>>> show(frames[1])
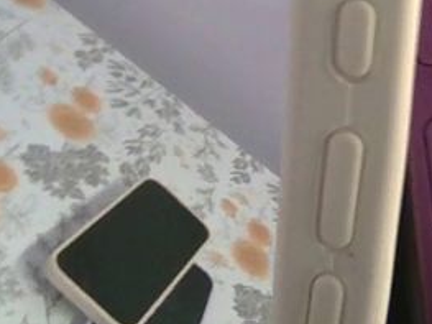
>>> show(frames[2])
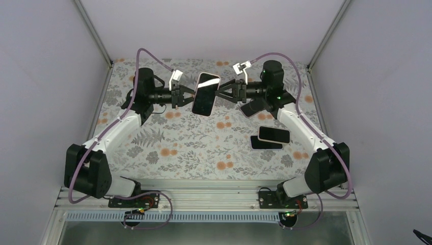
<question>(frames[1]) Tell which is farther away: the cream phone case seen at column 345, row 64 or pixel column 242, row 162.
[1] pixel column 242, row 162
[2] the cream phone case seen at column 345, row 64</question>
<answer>[1] pixel column 242, row 162</answer>
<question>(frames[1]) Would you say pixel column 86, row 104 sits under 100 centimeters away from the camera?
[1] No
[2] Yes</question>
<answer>[2] Yes</answer>
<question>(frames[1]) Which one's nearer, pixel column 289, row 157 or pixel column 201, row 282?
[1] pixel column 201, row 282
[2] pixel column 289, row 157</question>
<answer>[2] pixel column 289, row 157</answer>
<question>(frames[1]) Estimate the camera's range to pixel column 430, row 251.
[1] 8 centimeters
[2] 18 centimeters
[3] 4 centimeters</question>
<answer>[1] 8 centimeters</answer>
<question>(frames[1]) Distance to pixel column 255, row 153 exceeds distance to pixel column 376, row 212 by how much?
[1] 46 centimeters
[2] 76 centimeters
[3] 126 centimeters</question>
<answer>[2] 76 centimeters</answer>
